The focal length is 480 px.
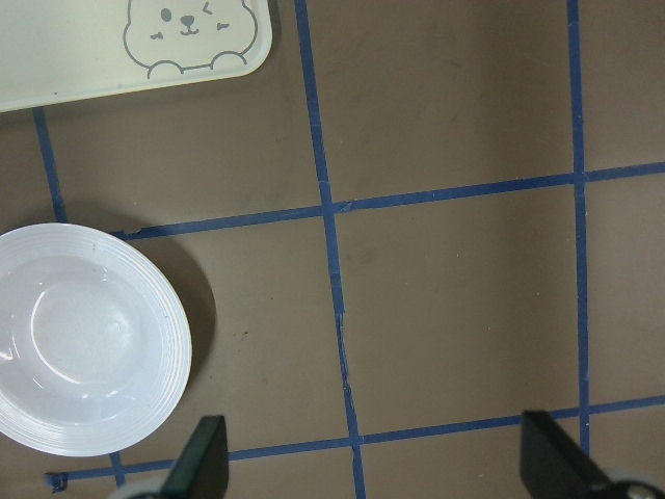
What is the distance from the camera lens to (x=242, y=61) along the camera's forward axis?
0.423 metres

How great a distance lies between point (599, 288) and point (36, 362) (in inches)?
21.60

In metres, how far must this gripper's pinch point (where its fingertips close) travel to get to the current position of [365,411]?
0.345

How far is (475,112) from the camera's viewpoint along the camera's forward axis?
0.437 metres

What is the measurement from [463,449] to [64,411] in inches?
15.64

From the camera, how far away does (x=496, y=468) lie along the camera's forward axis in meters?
0.503

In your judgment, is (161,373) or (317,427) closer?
(161,373)

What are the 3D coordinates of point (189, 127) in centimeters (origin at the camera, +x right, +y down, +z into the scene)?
(-13.0, -11.0, 43.3)

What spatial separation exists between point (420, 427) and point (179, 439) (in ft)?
0.804

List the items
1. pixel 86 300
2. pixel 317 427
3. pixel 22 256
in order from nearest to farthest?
pixel 22 256 → pixel 86 300 → pixel 317 427

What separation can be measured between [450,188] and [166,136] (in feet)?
0.861

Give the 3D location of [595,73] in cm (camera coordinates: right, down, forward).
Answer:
(23.4, -15.8, 43.2)

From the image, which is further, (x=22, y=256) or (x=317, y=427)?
(x=317, y=427)

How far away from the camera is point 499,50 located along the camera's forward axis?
427 mm

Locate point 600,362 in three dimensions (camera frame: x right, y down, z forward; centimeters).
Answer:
(26.6, 11.3, 48.4)

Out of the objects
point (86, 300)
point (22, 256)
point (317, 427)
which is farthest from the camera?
point (317, 427)

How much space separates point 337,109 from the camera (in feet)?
1.423

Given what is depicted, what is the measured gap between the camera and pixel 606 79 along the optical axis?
433 millimetres

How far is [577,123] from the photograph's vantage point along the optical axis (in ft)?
1.445

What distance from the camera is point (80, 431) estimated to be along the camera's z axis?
0.460 meters

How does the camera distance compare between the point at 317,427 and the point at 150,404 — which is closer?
the point at 150,404

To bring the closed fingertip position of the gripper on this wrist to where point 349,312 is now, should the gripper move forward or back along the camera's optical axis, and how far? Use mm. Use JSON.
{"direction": "forward", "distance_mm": 308}

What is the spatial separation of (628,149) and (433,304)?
22.9 centimetres

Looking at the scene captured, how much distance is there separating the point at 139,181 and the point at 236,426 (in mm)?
258

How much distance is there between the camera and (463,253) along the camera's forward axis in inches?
18.12

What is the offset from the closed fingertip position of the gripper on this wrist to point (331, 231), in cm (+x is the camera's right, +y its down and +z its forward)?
(-1.4, -7.5, 29.3)

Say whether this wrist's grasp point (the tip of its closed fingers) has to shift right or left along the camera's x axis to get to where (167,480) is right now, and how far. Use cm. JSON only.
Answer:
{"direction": "left", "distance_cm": 5.1}
